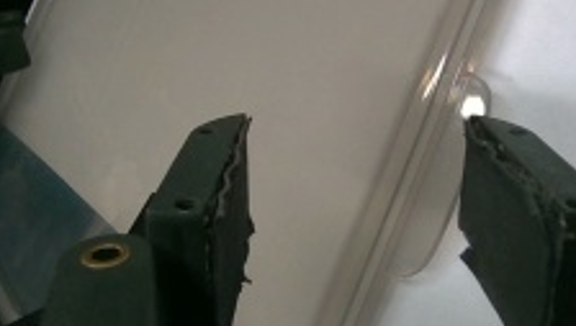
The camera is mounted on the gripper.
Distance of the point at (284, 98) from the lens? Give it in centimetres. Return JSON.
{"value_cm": 15.8}

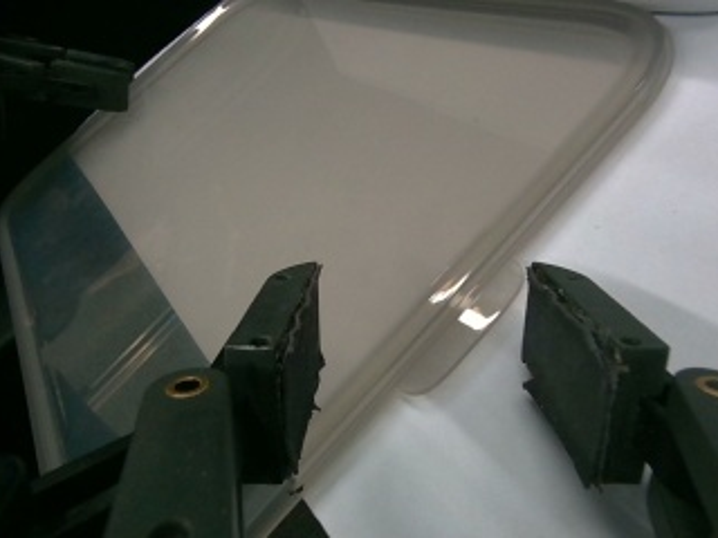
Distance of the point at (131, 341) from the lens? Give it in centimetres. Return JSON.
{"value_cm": 18.6}

